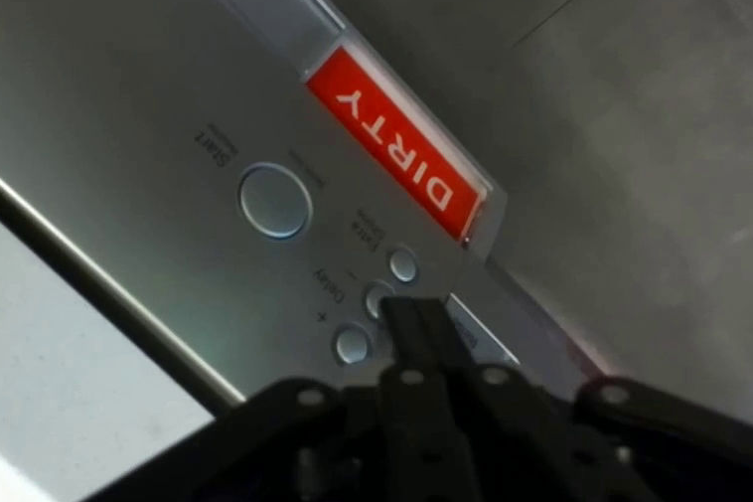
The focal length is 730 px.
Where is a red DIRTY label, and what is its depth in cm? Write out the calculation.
Location: (375, 120)
Opposite edges: (322, 64), (471, 221)
Size in pixels = sqrt((471 - 322)^2 + (221 - 64)^2) = 216 px
Real size: about 7.7 cm
Depth = focal length * real size / size in pixels = 730 * 7.7 / 216 = 26.0 cm
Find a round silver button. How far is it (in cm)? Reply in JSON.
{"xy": [401, 259], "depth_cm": 21.5}
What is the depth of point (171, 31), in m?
0.203
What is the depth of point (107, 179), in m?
0.177
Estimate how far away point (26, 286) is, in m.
0.157
